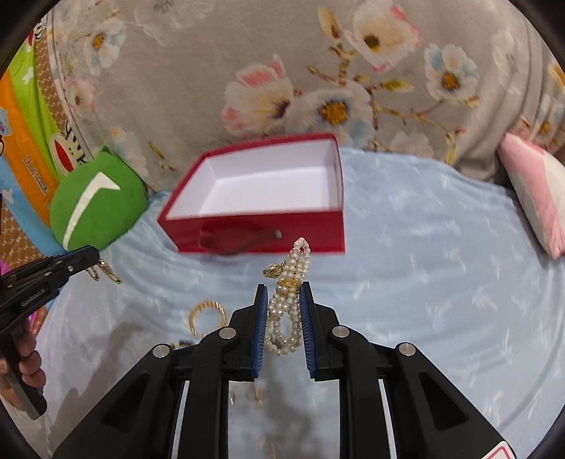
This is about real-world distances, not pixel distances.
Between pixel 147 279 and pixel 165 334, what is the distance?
0.141 metres

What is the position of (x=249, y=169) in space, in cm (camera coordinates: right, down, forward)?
(-8.6, -17.1, 53.1)

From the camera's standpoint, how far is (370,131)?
1.518ft

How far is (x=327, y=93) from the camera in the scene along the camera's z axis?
39.1cm

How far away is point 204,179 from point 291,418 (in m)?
0.512

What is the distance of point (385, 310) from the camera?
0.249 m

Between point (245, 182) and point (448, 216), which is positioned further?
point (245, 182)

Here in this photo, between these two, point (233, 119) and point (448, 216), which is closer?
point (448, 216)

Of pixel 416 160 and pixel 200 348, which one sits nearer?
pixel 200 348

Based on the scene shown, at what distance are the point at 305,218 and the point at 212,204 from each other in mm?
285

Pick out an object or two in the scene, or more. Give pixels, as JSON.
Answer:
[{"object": "pearl bracelet", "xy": [288, 307]}, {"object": "gold bangle", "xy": [207, 316]}]

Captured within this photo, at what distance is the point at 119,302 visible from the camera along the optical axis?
32.4 cm

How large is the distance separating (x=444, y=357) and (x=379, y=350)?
21.5 cm

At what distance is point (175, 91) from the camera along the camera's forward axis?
38.1 cm

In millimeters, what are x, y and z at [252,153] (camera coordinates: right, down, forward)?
(-74, -200, 493)

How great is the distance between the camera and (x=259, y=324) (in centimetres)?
8.1

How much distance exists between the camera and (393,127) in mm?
435

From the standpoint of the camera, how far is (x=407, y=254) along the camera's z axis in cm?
31.1
